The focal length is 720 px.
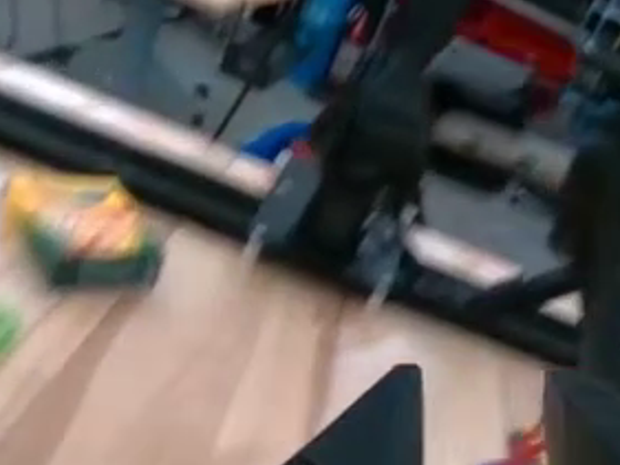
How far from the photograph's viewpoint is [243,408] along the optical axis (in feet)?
1.394

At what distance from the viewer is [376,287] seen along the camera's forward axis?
58.1 centimetres

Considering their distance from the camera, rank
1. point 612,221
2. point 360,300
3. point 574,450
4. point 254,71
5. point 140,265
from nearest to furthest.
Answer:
point 574,450
point 612,221
point 140,265
point 360,300
point 254,71

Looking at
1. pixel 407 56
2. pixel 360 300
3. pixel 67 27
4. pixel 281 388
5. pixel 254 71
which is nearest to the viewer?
pixel 281 388

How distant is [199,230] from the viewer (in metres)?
0.596

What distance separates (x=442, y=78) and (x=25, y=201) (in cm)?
34.7

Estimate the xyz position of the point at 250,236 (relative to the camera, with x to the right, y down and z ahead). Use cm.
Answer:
(-4.5, 0.4, 59.0)

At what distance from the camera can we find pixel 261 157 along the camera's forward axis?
212.6 cm

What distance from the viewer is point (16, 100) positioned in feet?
2.110

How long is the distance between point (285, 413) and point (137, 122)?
0.390 metres

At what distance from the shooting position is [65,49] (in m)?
3.239

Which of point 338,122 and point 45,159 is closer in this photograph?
point 338,122

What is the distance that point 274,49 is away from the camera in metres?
2.012

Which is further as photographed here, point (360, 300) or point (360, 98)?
point (360, 300)

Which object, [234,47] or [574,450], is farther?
[234,47]

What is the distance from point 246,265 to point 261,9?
150.0 centimetres

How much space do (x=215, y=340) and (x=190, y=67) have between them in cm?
320.8

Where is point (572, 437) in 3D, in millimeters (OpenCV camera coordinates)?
(33, 26, 84)

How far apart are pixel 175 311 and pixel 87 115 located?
272 mm

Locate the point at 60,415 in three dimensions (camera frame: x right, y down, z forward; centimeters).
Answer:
(-12.4, 9.3, 37.7)

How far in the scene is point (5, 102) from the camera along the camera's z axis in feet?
2.083

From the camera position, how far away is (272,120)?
3.438 metres
